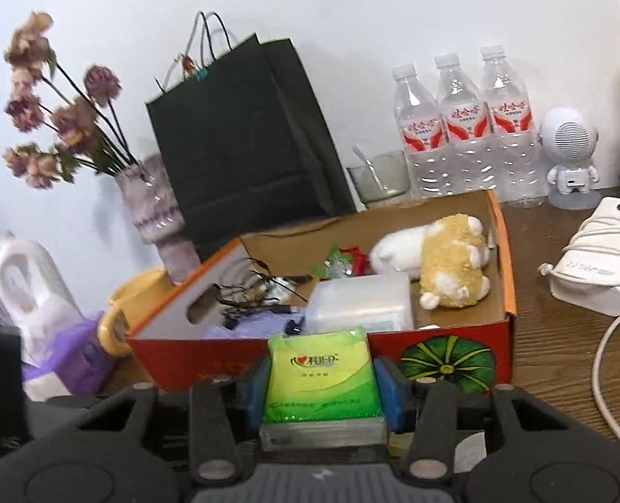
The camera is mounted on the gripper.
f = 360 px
1. How far does the camera sit from the green tissue pack @ <320, 375> (cm)? Round it. Leave out the unit.
12
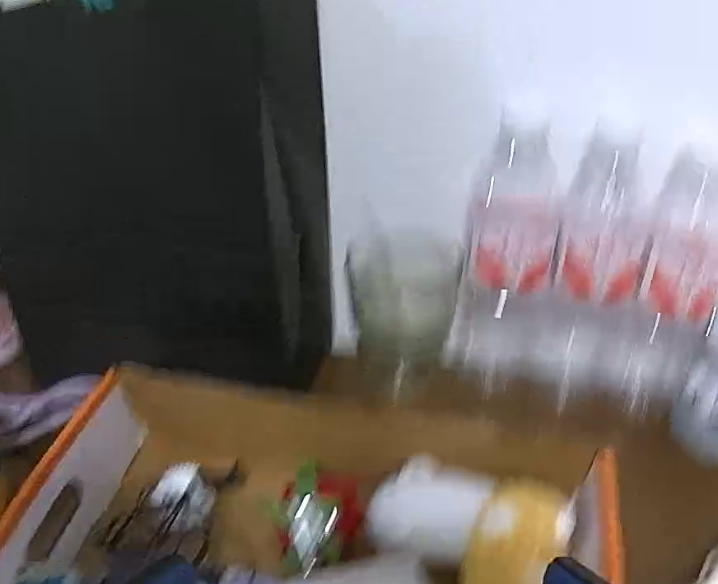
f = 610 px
2. How far does the camera sit from the plush toy @ <501, 534> (cm)? Round it. Leave out the unit.
30
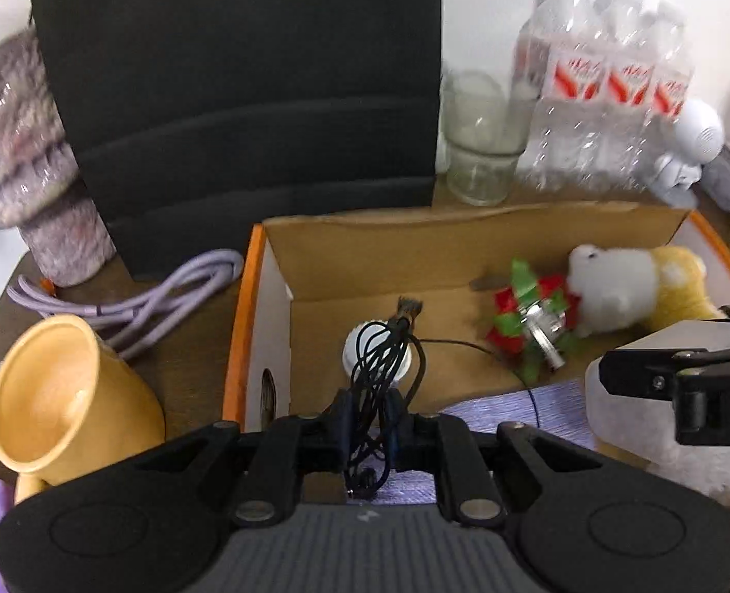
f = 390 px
3. How far does the camera sit from the black case @ <237, 88> (cm)? Round it. Leave out the unit.
19
